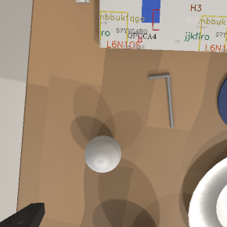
**Using depth, how far is the ball @ x=102, y=153 from the hex key @ x=168, y=94? Give it in centimetres. Roughly is fine.**
Around 9 cm.

**depth of the hex key @ x=168, y=94
Give it in centimetres. Roughly is fine.**
It's 29 cm away.

**What's the camera's distance to the ball @ x=102, y=153? Give it in centimetres. Roughly is fine.**
About 28 cm.

**depth of the point at x=103, y=148
Give it in centimetres. Roughly is fine.**
About 28 cm from the camera.

